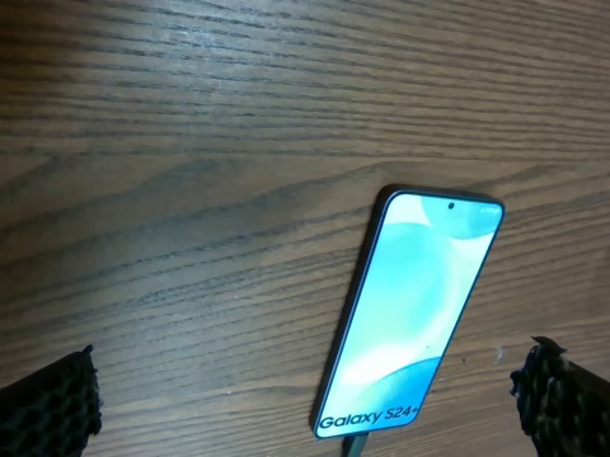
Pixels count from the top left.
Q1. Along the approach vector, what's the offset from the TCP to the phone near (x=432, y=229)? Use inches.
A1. 4.4 in.

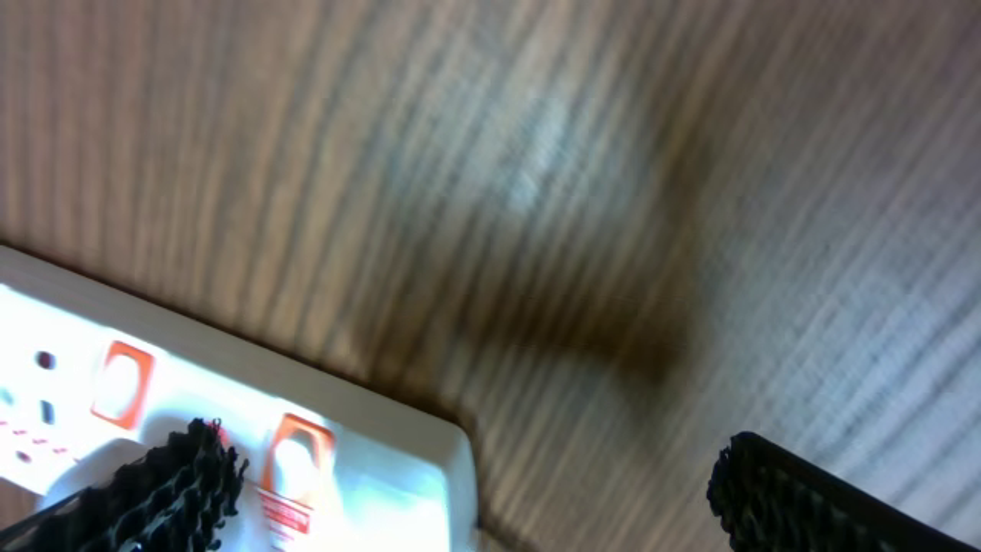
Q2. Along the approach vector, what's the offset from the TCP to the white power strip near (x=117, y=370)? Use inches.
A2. 1.4 in.

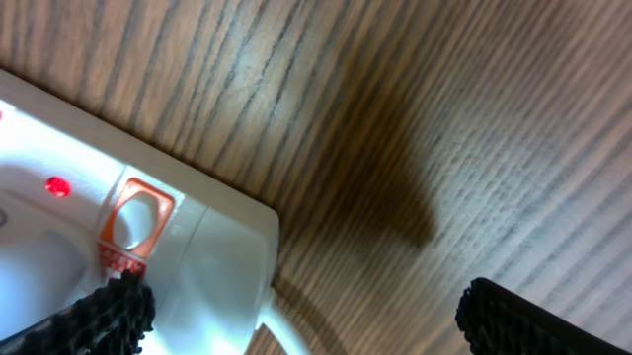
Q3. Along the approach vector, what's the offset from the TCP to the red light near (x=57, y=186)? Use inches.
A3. 0.4 in.

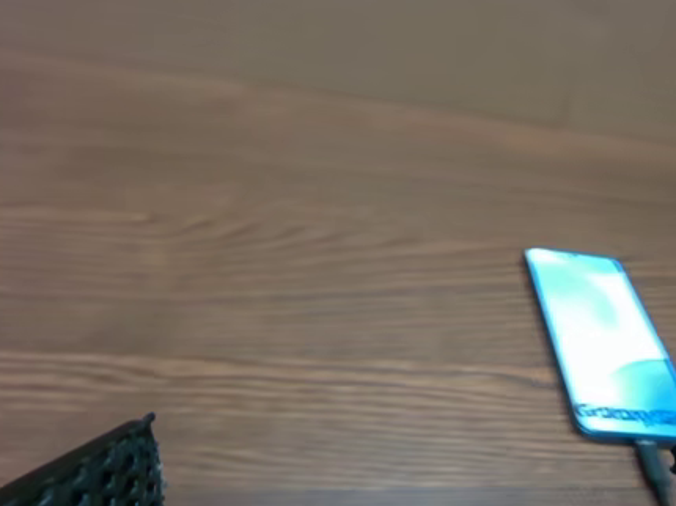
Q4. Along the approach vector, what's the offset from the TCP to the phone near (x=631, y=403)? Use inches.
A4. 5.9 in.

